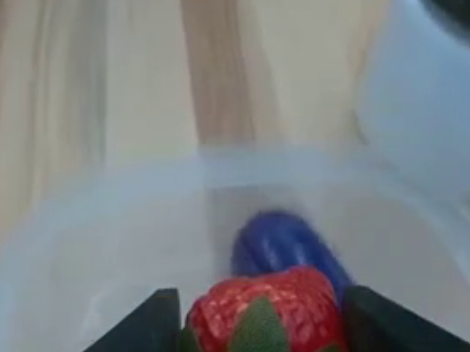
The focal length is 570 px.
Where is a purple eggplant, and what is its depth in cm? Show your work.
Position in the image: (279, 243)
Endpoints: (237, 237), (337, 261)
Apparent size = √((337 - 237)² + (261 - 237)²) = 103 px
True size ≈ 3.6 cm
Depth = focal length × true size / apparent size = 570 × 3.6 / 103 = 19.9 cm
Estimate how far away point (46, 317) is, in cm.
21.8
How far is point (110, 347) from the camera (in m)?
0.079
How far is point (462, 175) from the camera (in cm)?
25.4
